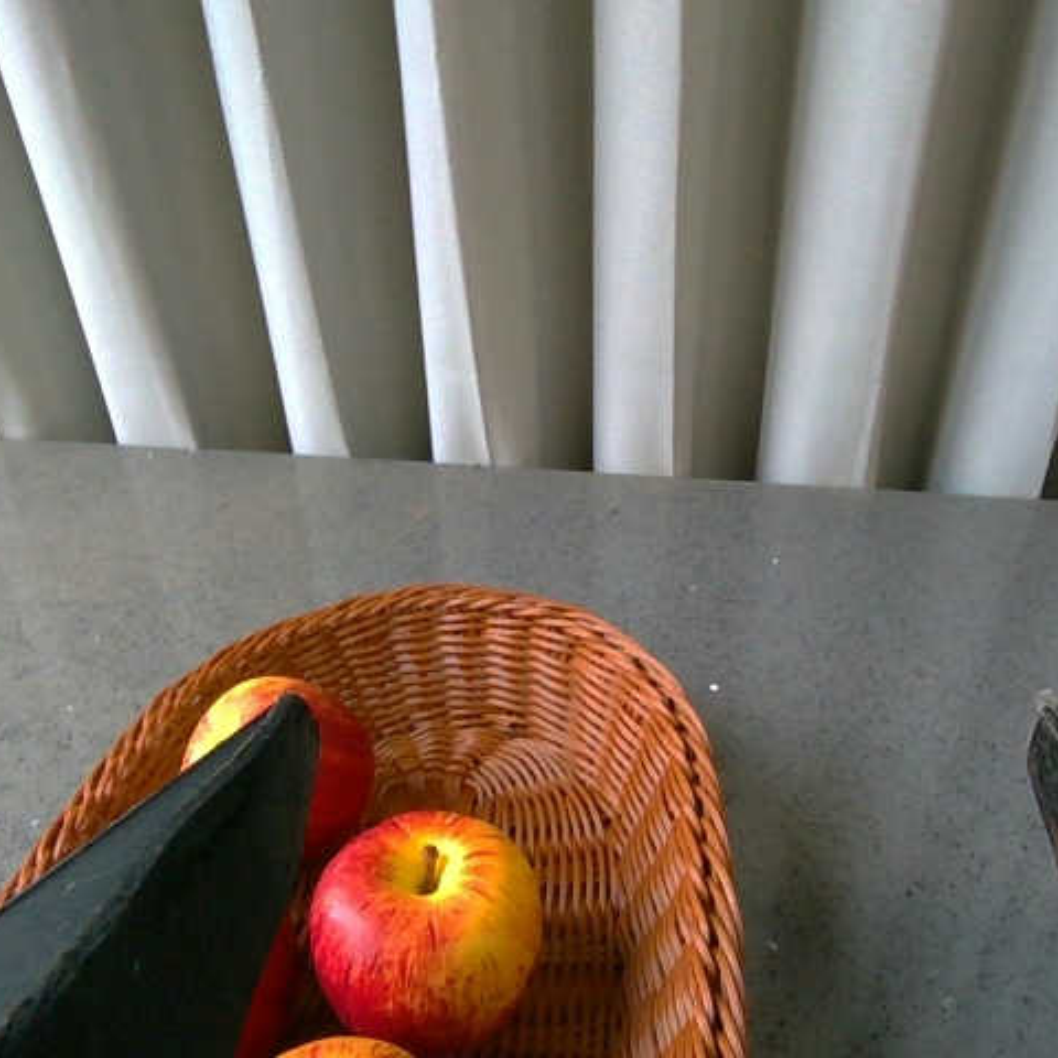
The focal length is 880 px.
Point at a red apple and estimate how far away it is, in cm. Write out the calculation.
Location: (426, 909)
Endpoints: (309, 932), (541, 932)
Span in pixels = 541 − 309 = 232 px
Real span ≈ 7.0 cm
Distance from the camera = focal length × real span ÷ span in pixels = 880 × 7.0 ÷ 232 = 26.6 cm
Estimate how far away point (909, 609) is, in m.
0.538
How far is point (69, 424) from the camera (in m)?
0.752
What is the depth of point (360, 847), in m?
0.281
